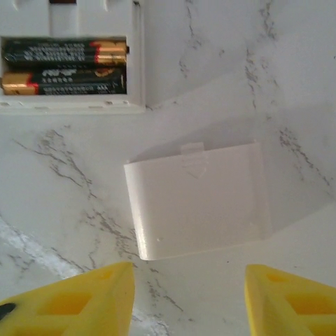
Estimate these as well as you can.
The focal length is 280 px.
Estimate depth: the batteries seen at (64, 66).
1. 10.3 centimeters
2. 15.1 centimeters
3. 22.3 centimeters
1. 10.3 centimeters

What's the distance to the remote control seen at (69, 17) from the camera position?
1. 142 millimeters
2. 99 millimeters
2. 99 millimeters

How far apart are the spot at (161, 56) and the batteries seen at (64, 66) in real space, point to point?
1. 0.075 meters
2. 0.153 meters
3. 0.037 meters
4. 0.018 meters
3. 0.037 meters

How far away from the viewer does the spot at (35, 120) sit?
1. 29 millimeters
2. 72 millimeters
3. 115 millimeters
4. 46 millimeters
3. 115 millimeters

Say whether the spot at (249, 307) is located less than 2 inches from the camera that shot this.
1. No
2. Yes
1. No

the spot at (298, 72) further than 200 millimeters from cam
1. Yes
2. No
2. No

